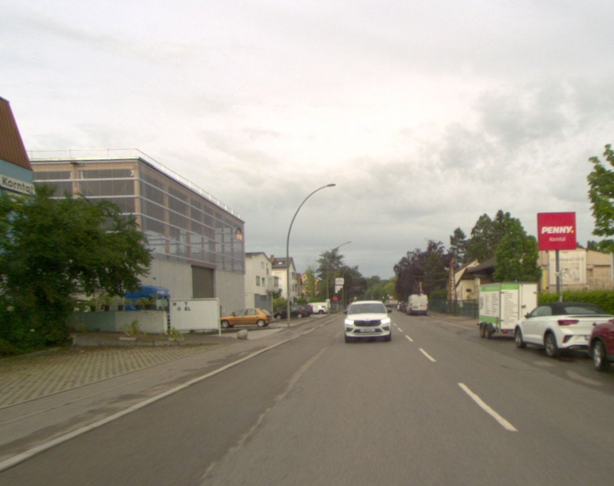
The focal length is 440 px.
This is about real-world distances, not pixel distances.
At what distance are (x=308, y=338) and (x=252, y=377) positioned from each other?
476 inches

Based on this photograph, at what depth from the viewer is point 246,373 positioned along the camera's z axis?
1132 cm

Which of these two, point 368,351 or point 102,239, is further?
point 102,239

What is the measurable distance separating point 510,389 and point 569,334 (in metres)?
4.17

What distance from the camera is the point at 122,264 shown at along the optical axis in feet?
63.0

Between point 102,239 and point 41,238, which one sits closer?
point 41,238

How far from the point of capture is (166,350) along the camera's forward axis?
17.5 metres

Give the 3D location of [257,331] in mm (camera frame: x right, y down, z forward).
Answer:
(-3195, 6121, 30437)

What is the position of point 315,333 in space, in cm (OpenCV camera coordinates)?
(65, 532, 2549)

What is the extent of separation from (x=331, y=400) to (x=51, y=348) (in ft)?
50.1

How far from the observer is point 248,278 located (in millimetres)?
68093

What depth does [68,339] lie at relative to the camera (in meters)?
18.9

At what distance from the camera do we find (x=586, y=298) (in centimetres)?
1774

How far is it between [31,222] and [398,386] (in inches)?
571

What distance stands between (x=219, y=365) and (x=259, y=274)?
190 ft

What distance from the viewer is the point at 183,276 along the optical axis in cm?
3924

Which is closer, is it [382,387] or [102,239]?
[382,387]

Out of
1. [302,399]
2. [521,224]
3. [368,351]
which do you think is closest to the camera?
[302,399]

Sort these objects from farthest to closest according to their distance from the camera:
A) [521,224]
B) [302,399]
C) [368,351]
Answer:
[521,224] > [368,351] > [302,399]

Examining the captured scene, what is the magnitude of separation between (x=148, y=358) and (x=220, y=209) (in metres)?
35.6

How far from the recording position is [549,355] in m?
11.0

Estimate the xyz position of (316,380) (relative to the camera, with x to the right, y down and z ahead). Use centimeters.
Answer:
(26, 305, 954)

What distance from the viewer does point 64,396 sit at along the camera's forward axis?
8.89 meters
